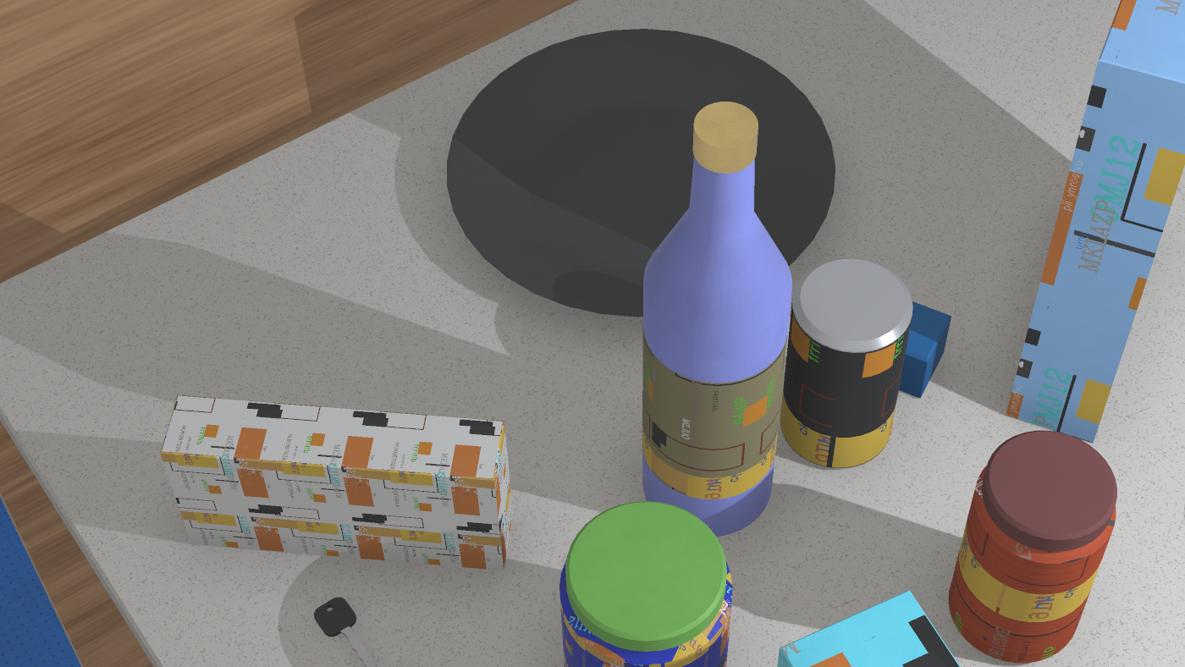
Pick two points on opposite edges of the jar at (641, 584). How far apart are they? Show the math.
Actual size ≈ 8.7 cm
Edges: (559, 584), (731, 584)
Size in the image = 731 - 559 = 172 px
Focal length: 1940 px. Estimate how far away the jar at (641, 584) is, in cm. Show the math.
Depth = focal length · actual size / size in the image = 1940 · 8.7 / 172 = 98.1 cm
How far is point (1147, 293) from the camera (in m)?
1.218
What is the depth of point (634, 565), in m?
0.989
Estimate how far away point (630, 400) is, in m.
1.174
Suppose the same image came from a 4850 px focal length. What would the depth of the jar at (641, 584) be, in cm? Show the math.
Depth = focal length · actual size / size in the image = 4850 · 8.7 / 172 = 245.3 cm
